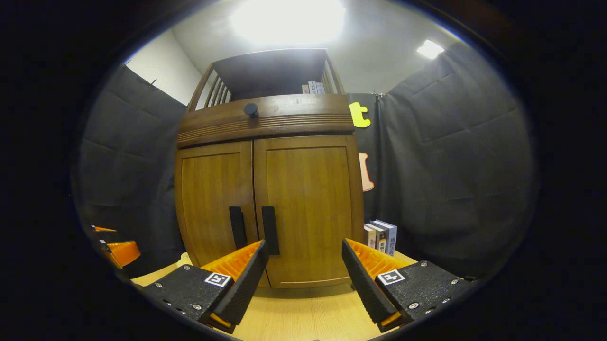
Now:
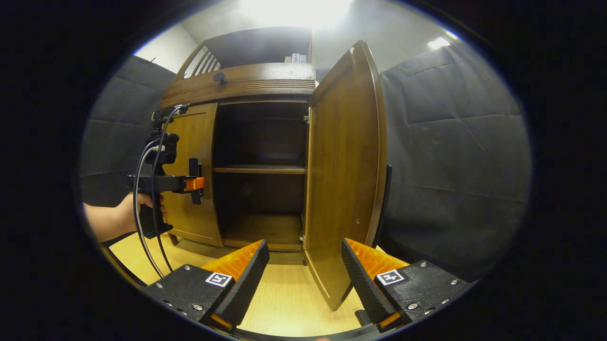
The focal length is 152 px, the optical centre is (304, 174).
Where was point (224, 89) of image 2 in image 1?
[256, 124]
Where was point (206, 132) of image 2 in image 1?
[245, 175]
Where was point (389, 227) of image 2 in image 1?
[416, 240]
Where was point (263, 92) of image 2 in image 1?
[303, 129]
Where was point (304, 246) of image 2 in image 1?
hidden
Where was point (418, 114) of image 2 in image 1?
[430, 131]
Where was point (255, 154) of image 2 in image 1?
hidden
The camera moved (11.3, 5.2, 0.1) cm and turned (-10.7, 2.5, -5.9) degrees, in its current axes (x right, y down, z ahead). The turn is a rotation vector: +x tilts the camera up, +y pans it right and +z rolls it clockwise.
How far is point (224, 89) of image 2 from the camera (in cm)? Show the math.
Same point in image 1: (256, 124)
Lens distortion: too large to triangulate
Depth by eye ≈ 33.8 cm
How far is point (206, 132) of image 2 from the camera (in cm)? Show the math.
Same point in image 1: (245, 175)
Lens distortion: too large to triangulate
Depth by eye ≈ 35.0 cm
